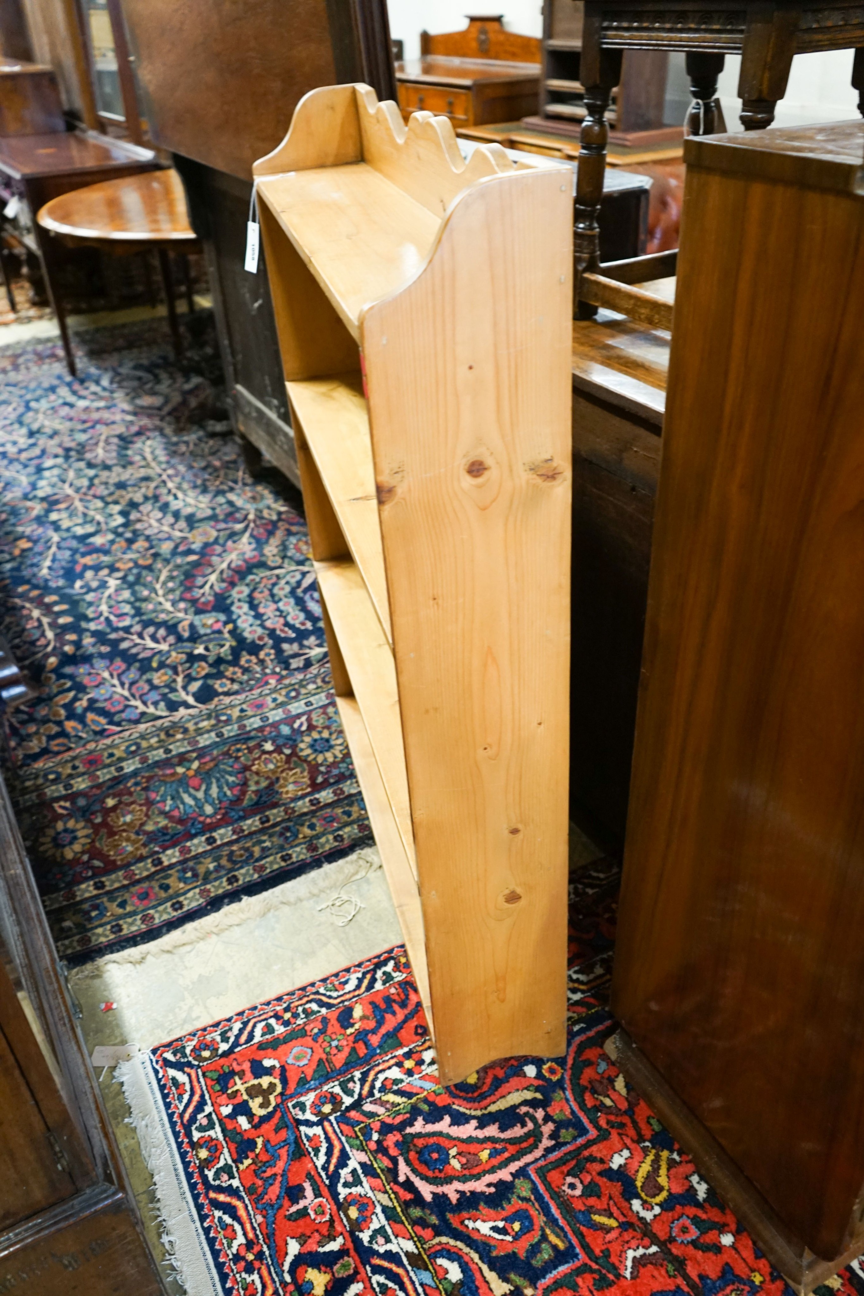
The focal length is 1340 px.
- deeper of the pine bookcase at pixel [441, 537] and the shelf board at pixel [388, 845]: The shelf board
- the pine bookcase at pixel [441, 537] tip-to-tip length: 4 feet
